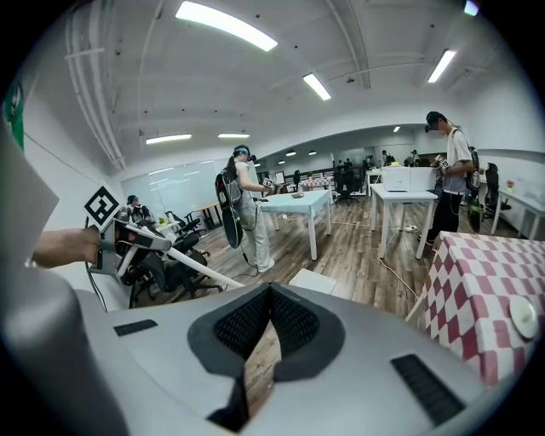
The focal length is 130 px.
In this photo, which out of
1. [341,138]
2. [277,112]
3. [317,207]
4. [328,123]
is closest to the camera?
[317,207]

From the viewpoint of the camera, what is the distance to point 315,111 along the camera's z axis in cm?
319.4

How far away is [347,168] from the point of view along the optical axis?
8.716 ft

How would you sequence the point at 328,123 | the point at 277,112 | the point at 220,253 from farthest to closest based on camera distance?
the point at 277,112 > the point at 328,123 > the point at 220,253

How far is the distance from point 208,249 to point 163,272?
1.589 m

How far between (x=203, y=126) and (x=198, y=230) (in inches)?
134.62

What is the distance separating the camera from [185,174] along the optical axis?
12.284 ft

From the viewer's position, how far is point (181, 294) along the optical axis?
4.603 ft

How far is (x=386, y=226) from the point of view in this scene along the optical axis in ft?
3.591

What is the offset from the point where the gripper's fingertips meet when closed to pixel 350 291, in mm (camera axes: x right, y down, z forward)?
(749, 602, 891)

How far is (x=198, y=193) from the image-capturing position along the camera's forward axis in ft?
13.454

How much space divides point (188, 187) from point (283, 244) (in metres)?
3.775

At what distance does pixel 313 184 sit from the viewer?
348.4 cm

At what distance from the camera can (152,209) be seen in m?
3.116

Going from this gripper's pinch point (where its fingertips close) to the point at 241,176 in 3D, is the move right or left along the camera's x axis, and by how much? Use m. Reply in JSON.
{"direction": "left", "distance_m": 0.284}

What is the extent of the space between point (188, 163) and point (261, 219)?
4.001m

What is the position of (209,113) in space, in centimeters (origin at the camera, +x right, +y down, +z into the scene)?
(-188.8, -331.2, 307.2)

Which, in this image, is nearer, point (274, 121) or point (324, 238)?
point (324, 238)

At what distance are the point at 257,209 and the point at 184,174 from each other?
151.47 inches

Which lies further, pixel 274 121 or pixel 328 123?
pixel 274 121

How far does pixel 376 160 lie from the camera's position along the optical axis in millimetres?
3874

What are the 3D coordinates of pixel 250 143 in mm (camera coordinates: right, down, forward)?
(-844, -3343, 5033)

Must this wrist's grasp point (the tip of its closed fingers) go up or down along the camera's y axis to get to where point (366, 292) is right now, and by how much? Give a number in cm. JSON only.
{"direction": "down", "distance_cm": 59.5}

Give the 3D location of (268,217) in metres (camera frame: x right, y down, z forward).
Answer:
(-0.051, -0.100, 3.699)

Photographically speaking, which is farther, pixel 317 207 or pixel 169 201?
pixel 169 201

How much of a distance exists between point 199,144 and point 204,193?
5.966 ft

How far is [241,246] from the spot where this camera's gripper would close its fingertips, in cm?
238.3
